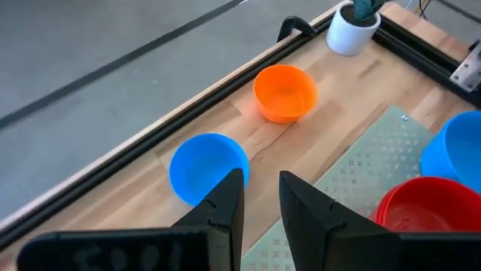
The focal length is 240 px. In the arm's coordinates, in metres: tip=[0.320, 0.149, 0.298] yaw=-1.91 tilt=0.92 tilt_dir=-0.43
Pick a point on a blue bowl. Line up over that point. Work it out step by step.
Blue bowl: at (204, 165)
Going straight down, the gripper lands at: (228, 258)
Offset right in the picture ≈ -0.046 m
Offset up in the picture ≈ 0.140 m
Picture right, in the arm's axes = (cos(yaw), sin(yaw)) = (cos(-1.91), sin(-1.91)) = (-0.333, -0.943)
Picture up, in the arm's axes = (-sin(yaw), cos(yaw)) = (0.943, -0.333)
Move = offset right × picture right + offset up × picture up = -0.046 × (-0.333, -0.943) + 0.140 × (0.943, -0.333) = (0.147, -0.003) m
Goal = tip + move = (0.320, 0.149) + (0.147, -0.003) = (0.467, 0.146) m
Distance to move = √(0.147² + (-0.003)²) = 0.147 m
Lined up before the move (within 0.02 m)? 0.147 ≥ 0.02, so no
